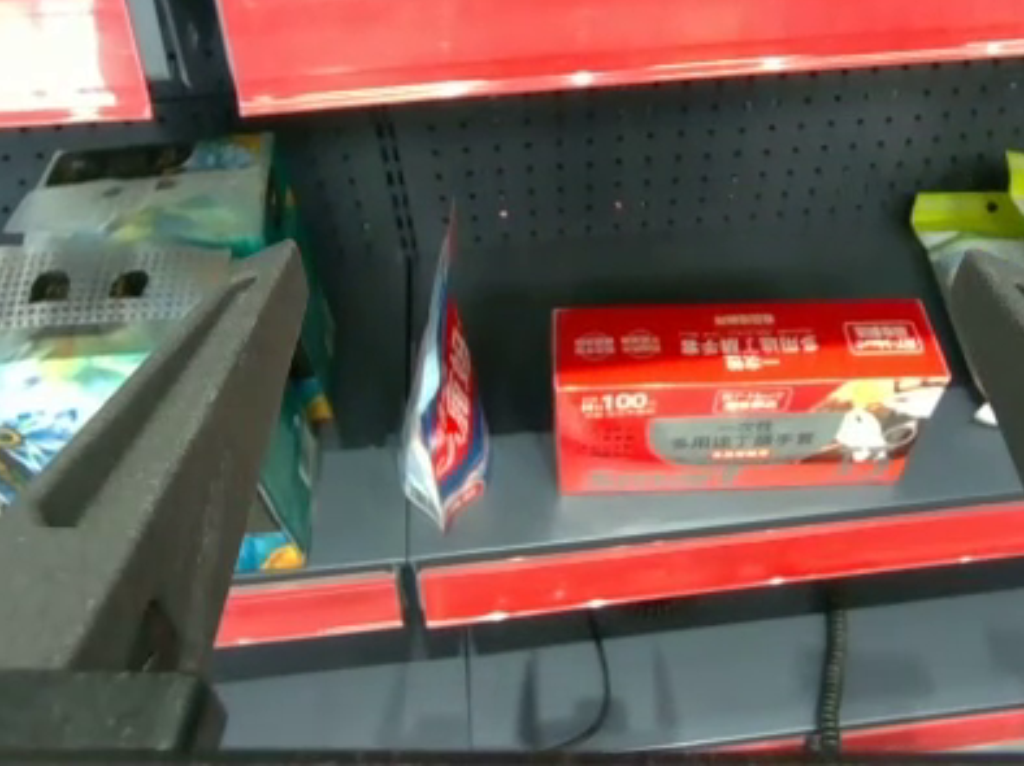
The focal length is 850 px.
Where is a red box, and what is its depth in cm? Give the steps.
Position in the image: (775, 393)
Opposite edges: (557, 401), (939, 390)
Size in pixels = √((939 - 557)² + (401 - 390)²) = 382 px
Real size ≈ 23.3 cm
Depth = focal length × real size / size in pixels = 850 × 23.3 / 382 = 51.8 cm
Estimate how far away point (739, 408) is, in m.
0.523
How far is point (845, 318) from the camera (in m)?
0.540
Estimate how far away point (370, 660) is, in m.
0.893
